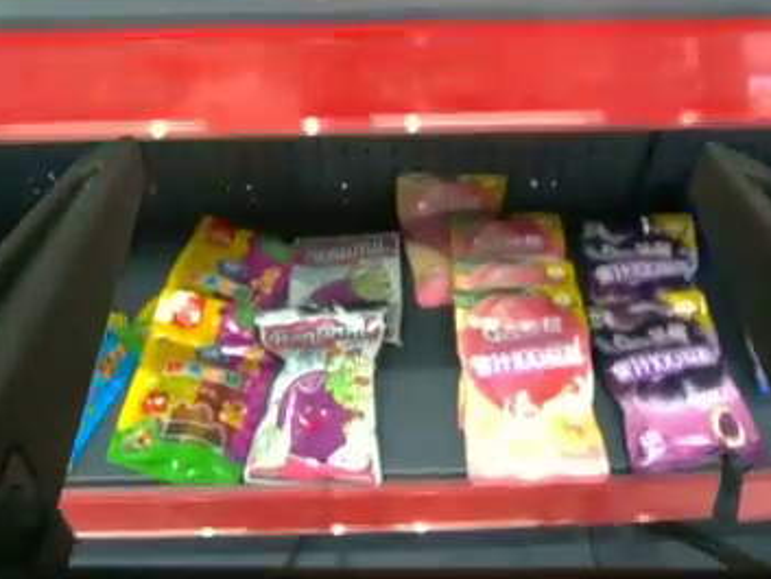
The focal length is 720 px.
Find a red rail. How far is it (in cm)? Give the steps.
Pixel: (370, 77)
Endpoints: (368, 25), (370, 132)
Size in the image = sqrt((370 - 368)**2 + (132 - 25)**2) = 107 px
Physical size ~ 3.9 cm
Depth = focal length * physical size / size in the image = 720 * 3.9 / 107 = 26.2 cm
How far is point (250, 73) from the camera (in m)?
0.266
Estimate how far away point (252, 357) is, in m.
0.623
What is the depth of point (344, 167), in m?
0.718
